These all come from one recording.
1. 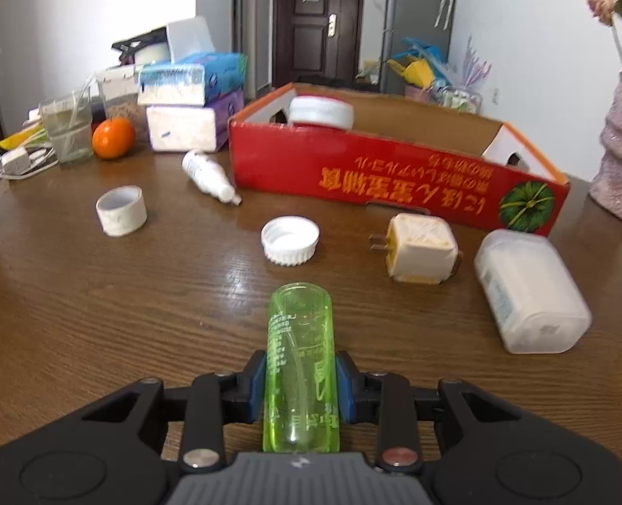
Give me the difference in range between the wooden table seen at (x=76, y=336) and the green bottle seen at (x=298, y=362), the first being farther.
Depth-wise, the wooden table seen at (x=76, y=336) exceeds the green bottle seen at (x=298, y=362) by 51 millimeters.
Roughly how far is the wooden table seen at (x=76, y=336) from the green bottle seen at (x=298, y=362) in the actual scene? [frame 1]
The wooden table seen at (x=76, y=336) and the green bottle seen at (x=298, y=362) are 159 millimeters apart.
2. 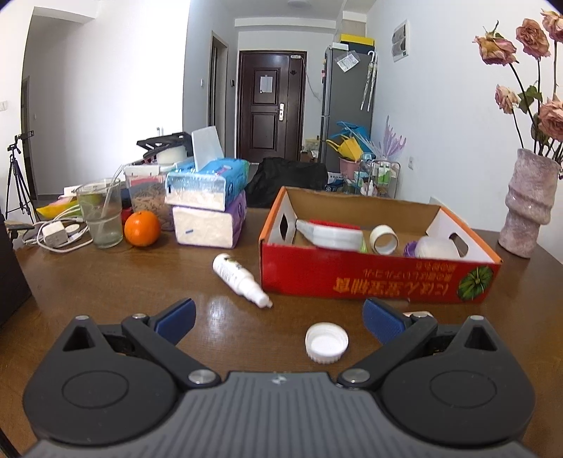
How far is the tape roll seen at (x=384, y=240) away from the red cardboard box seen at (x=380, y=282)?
The Euclidean distance from the tape roll seen at (x=384, y=240) to the red cardboard box seen at (x=380, y=282) measures 139 millimeters.
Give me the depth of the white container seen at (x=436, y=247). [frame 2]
Relative to the camera, the white container seen at (x=436, y=247) sits at a depth of 332 millimeters.
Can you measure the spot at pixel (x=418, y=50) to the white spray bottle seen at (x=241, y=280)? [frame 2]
distance from the spot at pixel (x=418, y=50) to the white spray bottle seen at (x=241, y=280) is roughly 2054 millimeters
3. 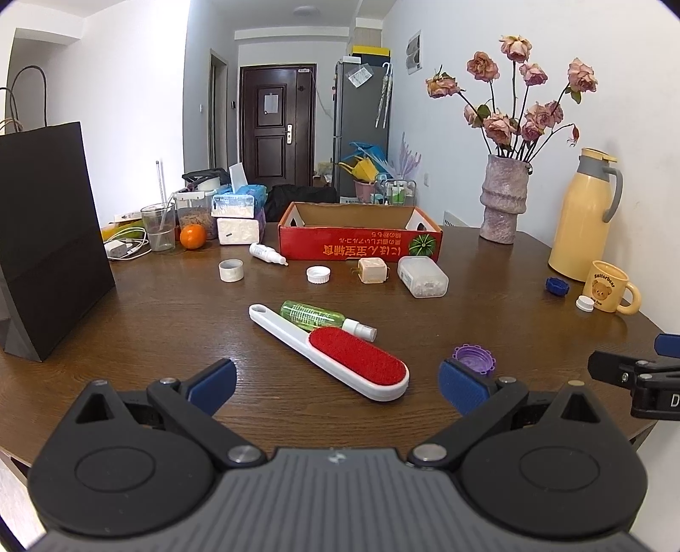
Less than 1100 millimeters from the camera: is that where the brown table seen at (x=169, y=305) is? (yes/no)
yes
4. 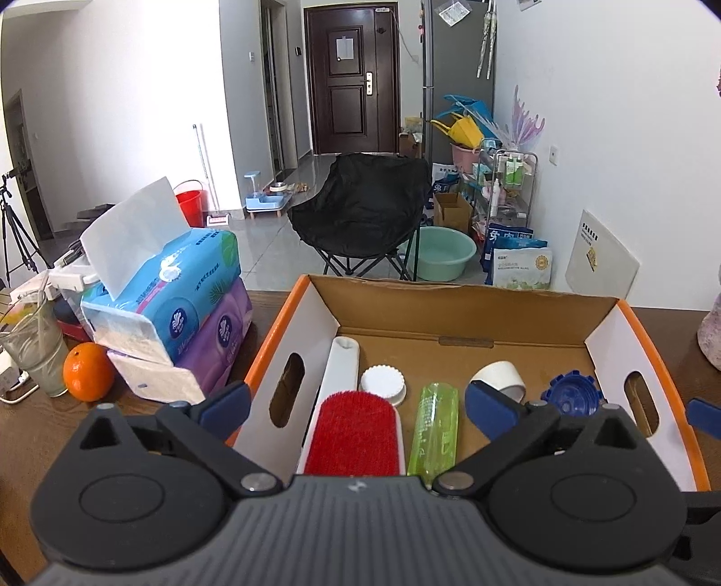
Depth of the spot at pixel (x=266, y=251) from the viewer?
The spot at pixel (x=266, y=251) appears at a camera distance of 2142 millimeters.
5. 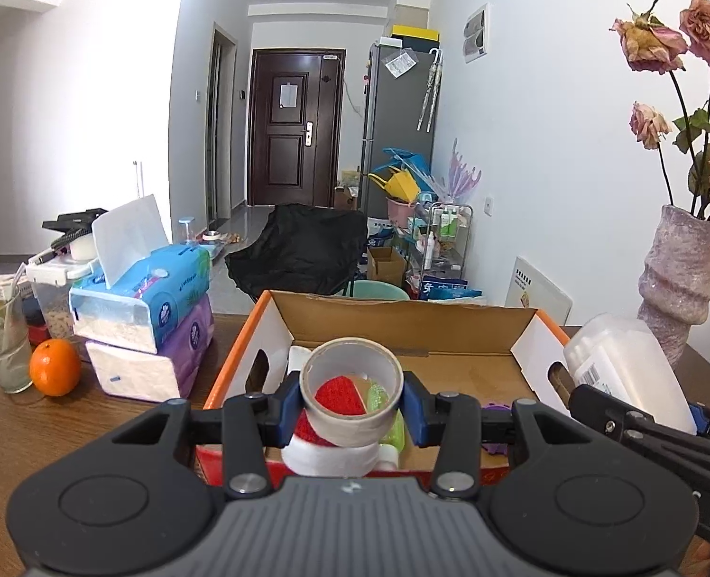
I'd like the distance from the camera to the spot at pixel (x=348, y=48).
Seen from the camera, the spot at pixel (x=348, y=48) lies at a depth of 3750 millimeters.
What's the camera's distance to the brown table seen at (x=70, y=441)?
The brown table seen at (x=70, y=441) sits 229 millimeters from the camera.
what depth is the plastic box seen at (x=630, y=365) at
The distance from the camera to the plastic box seen at (x=630, y=365) is 137 millimeters.
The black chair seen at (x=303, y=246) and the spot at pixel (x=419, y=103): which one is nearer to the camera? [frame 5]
Between the black chair seen at (x=303, y=246) and the spot at pixel (x=419, y=103), the one closer to the camera is the black chair seen at (x=303, y=246).
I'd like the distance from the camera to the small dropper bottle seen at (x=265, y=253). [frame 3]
From the lens, the small dropper bottle seen at (x=265, y=253) is about 624 millimeters away.
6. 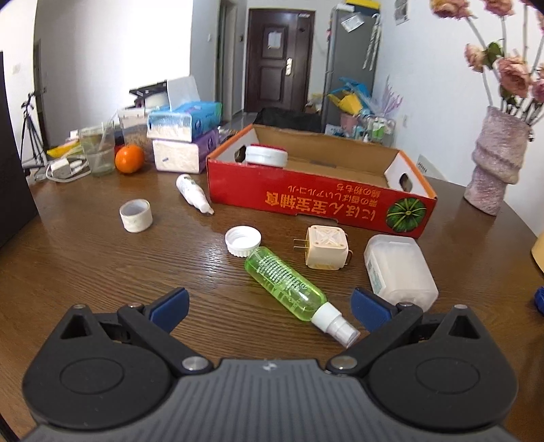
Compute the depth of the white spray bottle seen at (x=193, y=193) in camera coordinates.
Measured from the camera, the white spray bottle seen at (x=193, y=193) is 360 millimeters away.
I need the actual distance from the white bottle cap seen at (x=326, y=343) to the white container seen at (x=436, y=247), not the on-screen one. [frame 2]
The vector from the white bottle cap seen at (x=326, y=343) to the white container seen at (x=436, y=247) has a length of 222 millimeters.
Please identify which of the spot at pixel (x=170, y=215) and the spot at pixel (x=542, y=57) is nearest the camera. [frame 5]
Comparing how far the spot at pixel (x=170, y=215) and the spot at pixel (x=542, y=57) are from the camera, the nearer is the spot at pixel (x=542, y=57).
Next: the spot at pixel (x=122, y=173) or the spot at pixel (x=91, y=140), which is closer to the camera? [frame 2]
The spot at pixel (x=122, y=173) and the spot at pixel (x=91, y=140) differ in depth, and the closer of them is the spot at pixel (x=122, y=173).
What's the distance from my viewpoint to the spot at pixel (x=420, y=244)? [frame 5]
The spot at pixel (x=420, y=244) is at a depth of 2083 millimeters.
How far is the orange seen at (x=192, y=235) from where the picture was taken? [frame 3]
The distance from the camera to the orange seen at (x=192, y=235) is 675 millimeters.
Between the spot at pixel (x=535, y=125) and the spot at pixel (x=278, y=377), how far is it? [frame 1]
Straight-line distance, the spot at pixel (x=278, y=377) to the spot at pixel (x=535, y=125): 1502 millimeters.
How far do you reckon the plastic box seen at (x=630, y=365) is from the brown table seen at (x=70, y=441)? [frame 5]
As the crow flies, the plastic box seen at (x=630, y=365) to the brown table seen at (x=70, y=441) is 430 millimeters.
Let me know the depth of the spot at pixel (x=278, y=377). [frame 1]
The distance between the lens and the spot at pixel (x=278, y=377) is 125 millimeters.
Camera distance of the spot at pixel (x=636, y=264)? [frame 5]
The camera's distance to the spot at pixel (x=636, y=264) comes out to 726 millimeters.
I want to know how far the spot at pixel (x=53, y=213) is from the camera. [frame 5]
The distance from the camera to the spot at pixel (x=53, y=213) is 2232 millimeters.
